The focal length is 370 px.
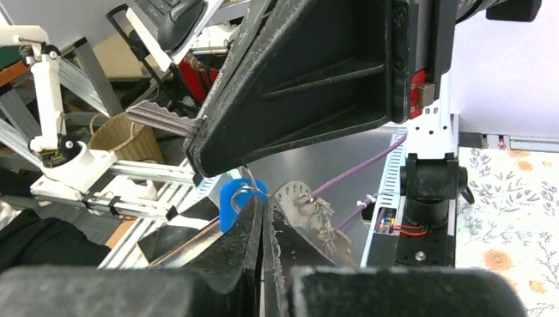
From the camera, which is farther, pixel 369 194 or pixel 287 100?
pixel 369 194

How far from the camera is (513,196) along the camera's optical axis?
630 millimetres

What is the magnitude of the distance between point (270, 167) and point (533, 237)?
0.48 meters

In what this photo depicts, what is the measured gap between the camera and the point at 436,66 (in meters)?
0.14

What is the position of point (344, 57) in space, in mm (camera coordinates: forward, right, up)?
(146, 25, 40)

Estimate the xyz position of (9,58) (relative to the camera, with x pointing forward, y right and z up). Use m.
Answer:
(1.680, -1.274, 0.469)

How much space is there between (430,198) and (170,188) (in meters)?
0.54

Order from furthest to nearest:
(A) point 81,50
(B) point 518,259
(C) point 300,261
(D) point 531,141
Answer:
(A) point 81,50, (D) point 531,141, (B) point 518,259, (C) point 300,261

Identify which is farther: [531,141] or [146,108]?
[531,141]

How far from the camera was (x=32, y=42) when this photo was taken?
71.5 centimetres

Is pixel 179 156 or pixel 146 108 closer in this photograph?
pixel 146 108

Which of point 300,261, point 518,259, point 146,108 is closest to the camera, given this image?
point 300,261

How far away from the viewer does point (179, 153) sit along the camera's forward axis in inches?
94.65

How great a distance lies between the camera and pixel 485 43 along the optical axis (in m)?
0.71

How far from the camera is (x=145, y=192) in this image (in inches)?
31.63

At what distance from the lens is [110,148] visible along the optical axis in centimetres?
219.0

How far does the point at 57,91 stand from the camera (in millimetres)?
785

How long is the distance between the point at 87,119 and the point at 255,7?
2.57m

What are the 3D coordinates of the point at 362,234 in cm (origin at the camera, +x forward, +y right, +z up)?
(62.7, 13.8, -12.6)

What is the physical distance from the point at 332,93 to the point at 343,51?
17mm

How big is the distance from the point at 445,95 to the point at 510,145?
34.4 cm

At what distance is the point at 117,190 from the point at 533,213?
81.3 centimetres

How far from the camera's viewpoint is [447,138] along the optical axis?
50.4cm
